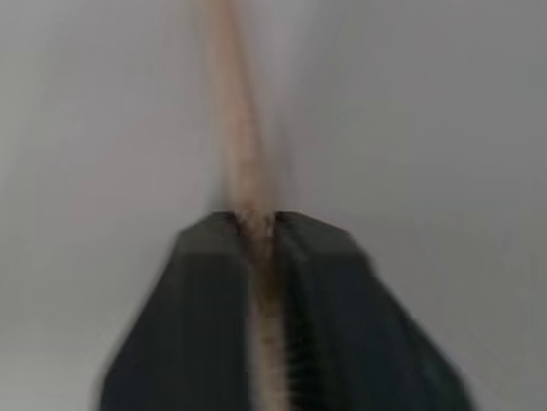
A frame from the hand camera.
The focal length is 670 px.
The distance from the camera to the loose chopstick @ (237, 132) comes out to 10 cm.
The range from the camera to the point at (326, 278) is 8 cm.
The range from the camera to the point at (321, 158) is 11 cm.
In camera coordinates, the point at (517, 219) has a depth of 12 cm.
Straight-line distance, the point at (336, 117) to the loose chopstick @ (237, 132): 2 cm.
Along the camera's viewing axis, the point at (336, 117) is 11 cm out.
In the real scene, the point at (412, 337) and the point at (16, 349) are separated by 6 cm, point to point.
The point at (412, 337) has a depth from the camera of 7 cm.
